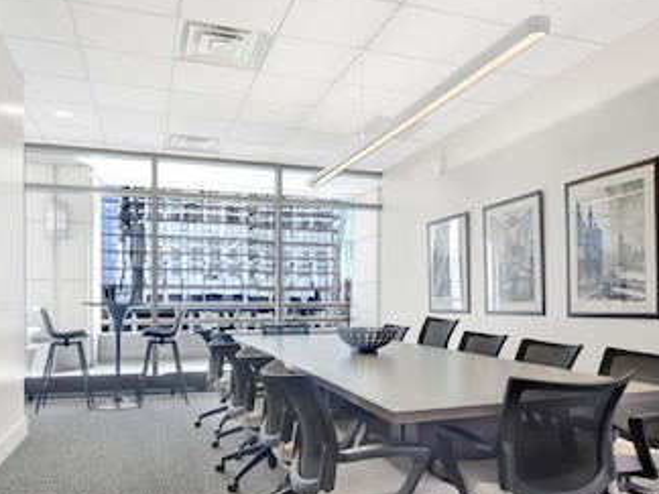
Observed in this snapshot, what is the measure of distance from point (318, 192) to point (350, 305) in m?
1.67

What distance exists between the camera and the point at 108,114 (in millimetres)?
5571

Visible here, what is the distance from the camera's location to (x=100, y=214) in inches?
277

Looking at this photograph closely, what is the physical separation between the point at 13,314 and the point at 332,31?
124 inches

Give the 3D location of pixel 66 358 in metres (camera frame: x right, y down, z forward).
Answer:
(-3.22, 1.40, 6.79)

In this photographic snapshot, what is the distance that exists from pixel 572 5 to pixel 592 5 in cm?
12

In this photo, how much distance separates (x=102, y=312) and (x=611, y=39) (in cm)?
619

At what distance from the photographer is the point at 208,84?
15.9 ft

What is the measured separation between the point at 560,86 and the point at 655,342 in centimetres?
215

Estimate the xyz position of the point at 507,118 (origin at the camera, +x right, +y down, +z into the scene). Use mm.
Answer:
(1629, -1139, 5135)

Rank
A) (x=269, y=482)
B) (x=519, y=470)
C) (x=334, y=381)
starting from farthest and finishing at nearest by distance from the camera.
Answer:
(x=269, y=482)
(x=334, y=381)
(x=519, y=470)

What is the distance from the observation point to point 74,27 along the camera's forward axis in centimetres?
393

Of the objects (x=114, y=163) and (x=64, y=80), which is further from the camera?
(x=114, y=163)

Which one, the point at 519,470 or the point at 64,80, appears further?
the point at 64,80

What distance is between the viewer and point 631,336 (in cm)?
363

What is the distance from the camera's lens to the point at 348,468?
2.13 metres

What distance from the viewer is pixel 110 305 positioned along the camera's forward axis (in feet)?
19.7

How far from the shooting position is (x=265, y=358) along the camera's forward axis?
3.06 meters

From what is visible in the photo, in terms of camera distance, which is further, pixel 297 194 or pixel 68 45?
pixel 297 194

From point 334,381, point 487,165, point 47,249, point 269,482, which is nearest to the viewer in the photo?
point 334,381

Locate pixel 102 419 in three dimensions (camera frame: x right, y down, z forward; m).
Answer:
(-2.13, 1.65, 5.14)

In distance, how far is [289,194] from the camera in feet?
24.5

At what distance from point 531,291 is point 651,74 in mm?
1808
